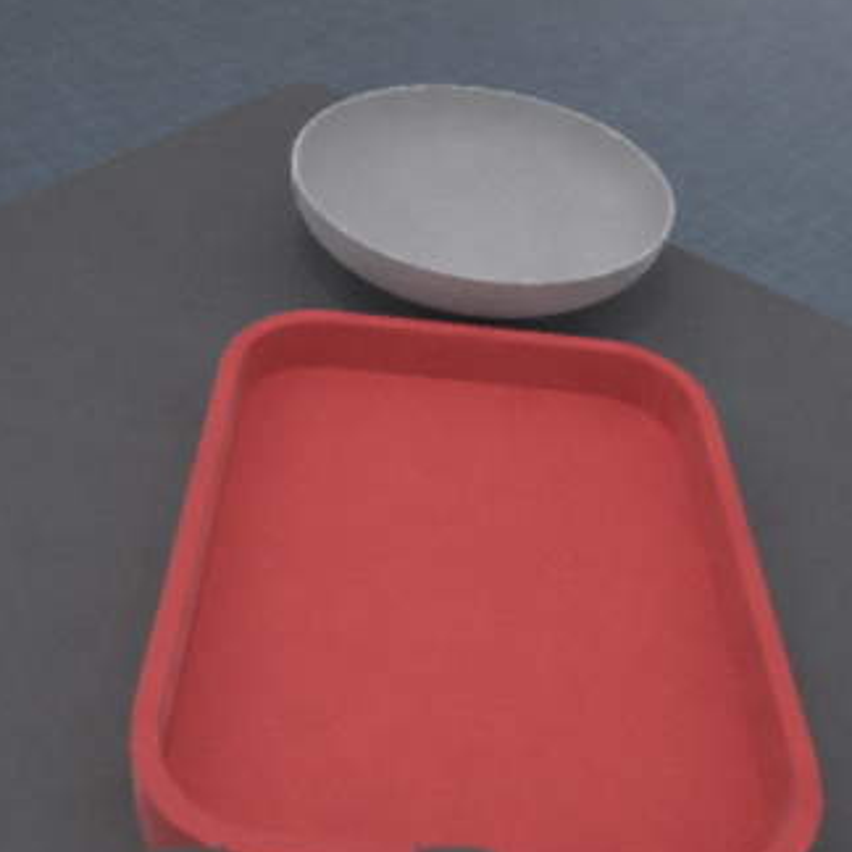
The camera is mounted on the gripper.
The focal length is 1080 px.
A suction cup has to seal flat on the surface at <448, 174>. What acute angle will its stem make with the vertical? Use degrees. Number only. 25
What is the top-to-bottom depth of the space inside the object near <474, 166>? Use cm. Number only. 3
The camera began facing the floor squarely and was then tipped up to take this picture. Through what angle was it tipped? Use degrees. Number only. 48
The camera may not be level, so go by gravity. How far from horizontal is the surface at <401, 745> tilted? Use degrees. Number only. 0
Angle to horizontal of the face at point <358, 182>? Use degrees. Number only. 29
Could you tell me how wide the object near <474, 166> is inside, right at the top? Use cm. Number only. 14
